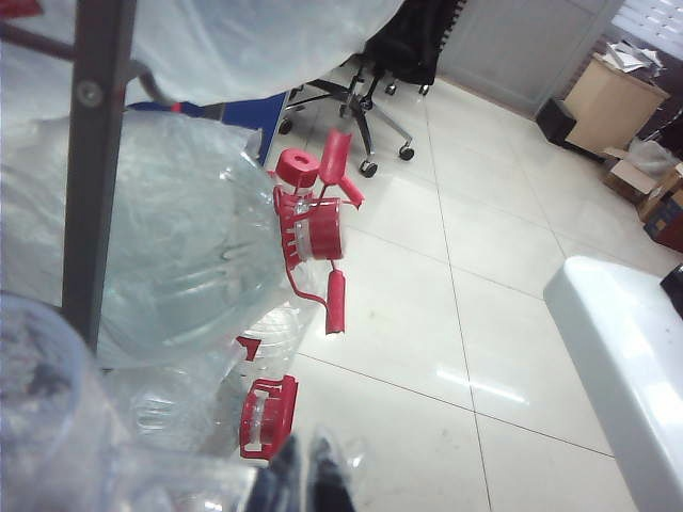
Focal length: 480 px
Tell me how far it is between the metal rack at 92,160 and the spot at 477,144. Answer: approx 2175 millimetres
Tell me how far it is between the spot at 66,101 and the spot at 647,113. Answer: approx 2903 millimetres
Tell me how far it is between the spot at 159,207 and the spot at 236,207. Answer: approx 60 millimetres
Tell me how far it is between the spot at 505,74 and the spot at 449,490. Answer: approx 2426 millimetres
